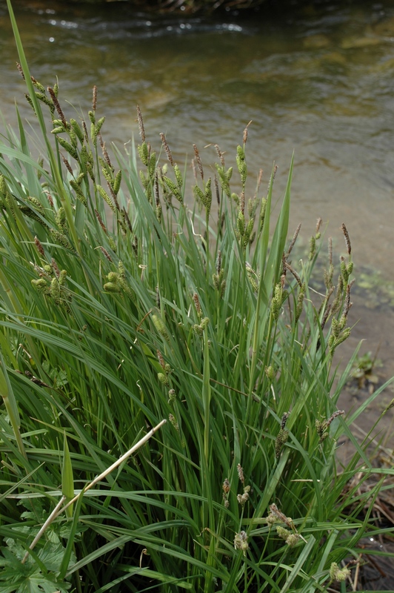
The span of the green catkin-like spike located at (241, 164) along its longest direction is 5.6 centimeters.
Width-wise, the dry stick comes in at 0.5 centimeters.
Edge to edge, the green catkin-like spike located at (241, 164) spans 1.1 centimeters.
